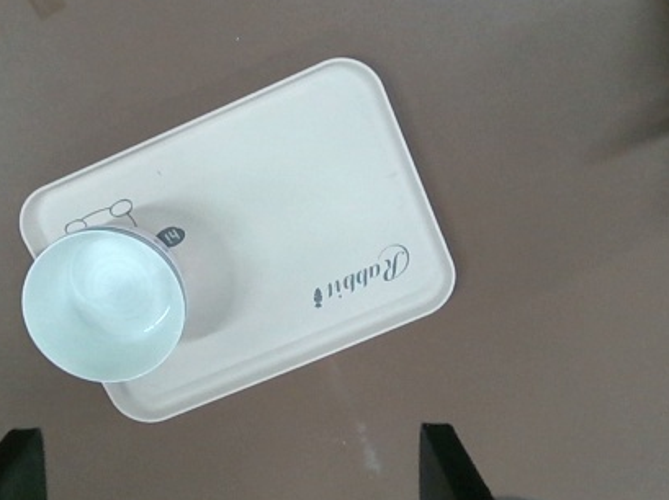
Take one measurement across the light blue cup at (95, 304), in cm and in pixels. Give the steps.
Real span ≈ 11.7 cm
Opposite edges: (23, 304), (185, 304)
Span in the image = 185 − 23 = 162 px
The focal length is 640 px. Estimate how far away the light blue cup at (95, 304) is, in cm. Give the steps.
Depth = focal length × real span ÷ span in the image = 640 × 11.7 ÷ 162 = 46.2 cm
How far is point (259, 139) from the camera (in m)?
0.49
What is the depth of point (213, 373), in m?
0.54
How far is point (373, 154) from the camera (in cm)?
49.1
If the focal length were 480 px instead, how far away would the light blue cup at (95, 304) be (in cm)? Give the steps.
Depth = focal length × real span ÷ span in the image = 480 × 11.7 ÷ 162 = 34.7 cm
